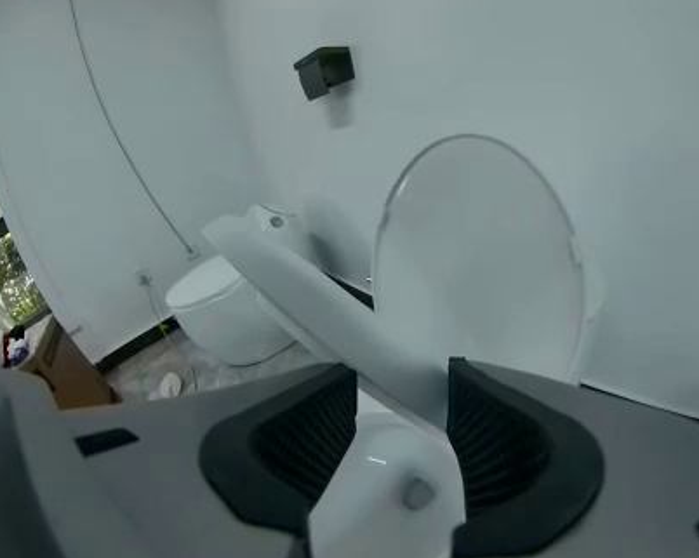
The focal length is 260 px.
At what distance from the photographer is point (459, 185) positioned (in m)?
0.291

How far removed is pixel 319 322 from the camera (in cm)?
11.3

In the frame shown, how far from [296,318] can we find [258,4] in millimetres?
1404

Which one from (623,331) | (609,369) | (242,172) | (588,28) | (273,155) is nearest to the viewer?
(588,28)

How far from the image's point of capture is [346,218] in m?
1.079

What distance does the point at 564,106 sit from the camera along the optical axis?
1.006ft

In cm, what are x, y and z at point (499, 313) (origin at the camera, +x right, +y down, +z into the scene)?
(19.6, 5.2, 31.3)

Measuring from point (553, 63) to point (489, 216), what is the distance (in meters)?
0.355

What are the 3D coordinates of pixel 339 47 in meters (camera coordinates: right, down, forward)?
(-0.056, -0.649, 0.580)

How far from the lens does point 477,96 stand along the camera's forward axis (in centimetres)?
42.5

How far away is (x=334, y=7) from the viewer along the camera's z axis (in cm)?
53.8

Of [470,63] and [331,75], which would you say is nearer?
[470,63]

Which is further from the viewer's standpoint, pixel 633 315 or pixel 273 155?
pixel 273 155

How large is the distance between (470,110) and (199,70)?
1606mm

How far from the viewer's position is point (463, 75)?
420mm

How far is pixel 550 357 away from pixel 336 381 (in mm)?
310

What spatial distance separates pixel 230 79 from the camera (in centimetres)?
128.5

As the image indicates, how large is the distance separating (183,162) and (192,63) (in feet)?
1.927

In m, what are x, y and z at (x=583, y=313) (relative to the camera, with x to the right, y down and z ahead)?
(0.247, 0.048, 0.217)

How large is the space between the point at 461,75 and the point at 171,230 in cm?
165.4

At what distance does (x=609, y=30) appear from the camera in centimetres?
16.9

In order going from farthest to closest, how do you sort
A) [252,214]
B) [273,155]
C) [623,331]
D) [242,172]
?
[242,172], [273,155], [252,214], [623,331]

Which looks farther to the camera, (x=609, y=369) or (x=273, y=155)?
(x=273, y=155)
